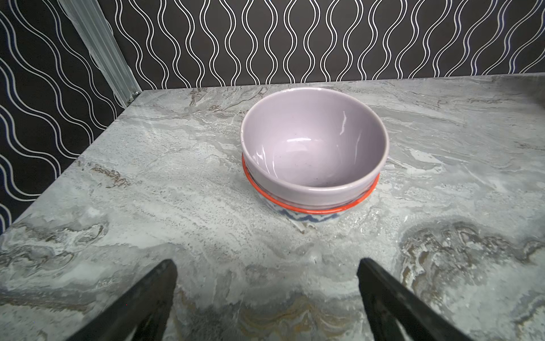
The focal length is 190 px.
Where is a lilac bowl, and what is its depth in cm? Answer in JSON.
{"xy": [315, 142], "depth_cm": 20.3}
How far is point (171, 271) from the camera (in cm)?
9.2
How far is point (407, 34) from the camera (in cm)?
39.5
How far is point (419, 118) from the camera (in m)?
0.300
